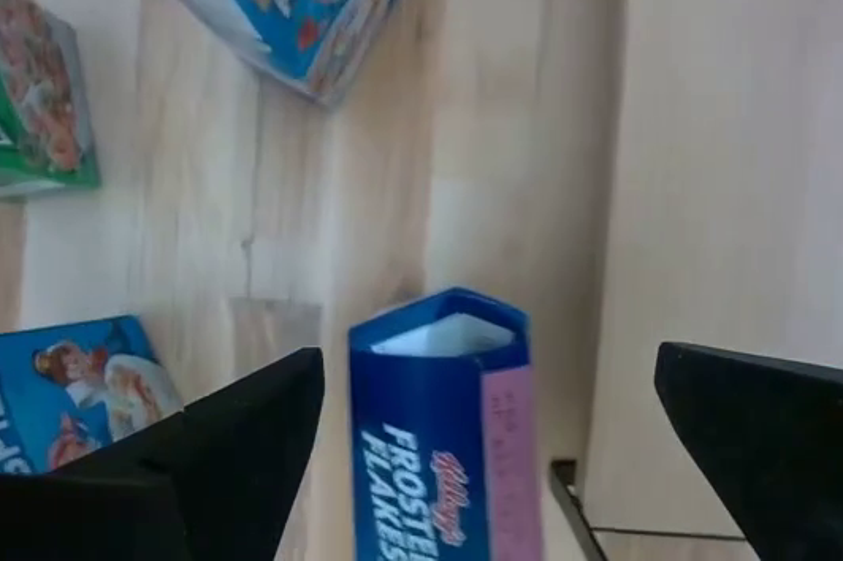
Is the green cereal box seen at column 13, row 149 neither right of the centre nor in the exact middle of the photo?
=> Yes.
Which half of the photo could be discarded by mistake without losing the green cereal box seen at column 13, row 149, right or left?
=> Right.
